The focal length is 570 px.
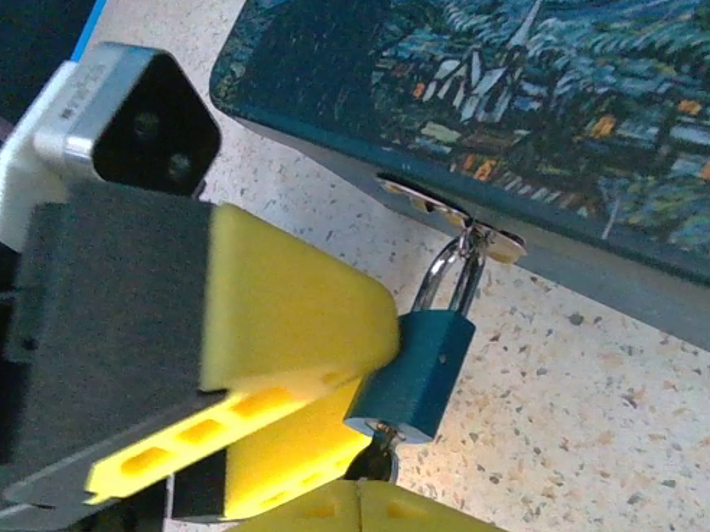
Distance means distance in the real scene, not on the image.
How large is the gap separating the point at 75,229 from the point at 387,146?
5.9 cm

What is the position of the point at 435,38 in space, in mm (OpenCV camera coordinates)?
(14, -41, 104)

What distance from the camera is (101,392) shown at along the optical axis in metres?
0.089

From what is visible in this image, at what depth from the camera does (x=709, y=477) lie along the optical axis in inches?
4.52

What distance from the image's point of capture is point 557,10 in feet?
0.288

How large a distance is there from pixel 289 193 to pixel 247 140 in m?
0.057

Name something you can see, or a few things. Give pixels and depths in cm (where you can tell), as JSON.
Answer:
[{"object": "hasp", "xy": [456, 224]}, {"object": "padlock", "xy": [414, 379], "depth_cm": 10.3}, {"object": "Starry Night tin", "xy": [583, 108], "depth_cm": 8.0}, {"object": "key", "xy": [381, 457], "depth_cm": 10.3}]

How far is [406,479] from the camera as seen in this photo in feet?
0.531

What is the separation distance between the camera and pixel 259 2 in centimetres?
15.4

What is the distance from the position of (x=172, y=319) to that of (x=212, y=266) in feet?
0.036

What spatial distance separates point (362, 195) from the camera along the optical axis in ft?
0.710

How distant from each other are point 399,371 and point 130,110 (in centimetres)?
10.6

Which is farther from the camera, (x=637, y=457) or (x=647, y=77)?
(x=637, y=457)

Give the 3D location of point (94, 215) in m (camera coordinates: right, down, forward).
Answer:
(-0.048, -0.009, 0.105)

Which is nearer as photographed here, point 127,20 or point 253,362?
point 253,362

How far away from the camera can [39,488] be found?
0.291ft

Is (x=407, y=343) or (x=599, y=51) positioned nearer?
(x=599, y=51)

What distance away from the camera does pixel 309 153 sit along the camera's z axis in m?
0.138
